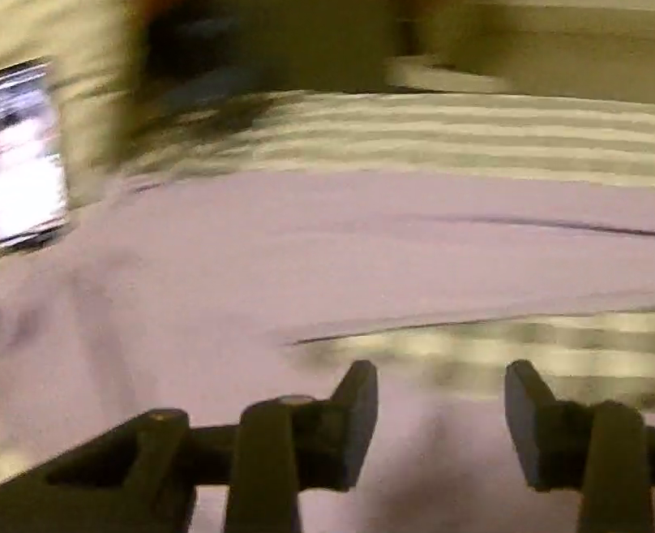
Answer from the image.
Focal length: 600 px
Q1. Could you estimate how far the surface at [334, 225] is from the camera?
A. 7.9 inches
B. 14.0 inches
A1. B

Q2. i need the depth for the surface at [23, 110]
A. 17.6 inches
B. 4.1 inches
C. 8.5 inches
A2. A

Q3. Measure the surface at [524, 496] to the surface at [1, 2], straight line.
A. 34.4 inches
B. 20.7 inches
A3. B

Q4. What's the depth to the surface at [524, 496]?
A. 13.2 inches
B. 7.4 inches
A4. B

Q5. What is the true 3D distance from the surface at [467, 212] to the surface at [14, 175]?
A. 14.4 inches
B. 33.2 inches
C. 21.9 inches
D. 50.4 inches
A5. A

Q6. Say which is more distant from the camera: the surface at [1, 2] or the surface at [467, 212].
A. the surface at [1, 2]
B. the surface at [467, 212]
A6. A

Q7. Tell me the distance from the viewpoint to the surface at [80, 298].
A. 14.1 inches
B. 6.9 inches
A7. A

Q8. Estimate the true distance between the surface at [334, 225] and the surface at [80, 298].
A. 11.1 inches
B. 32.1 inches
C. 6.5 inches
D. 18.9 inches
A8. C

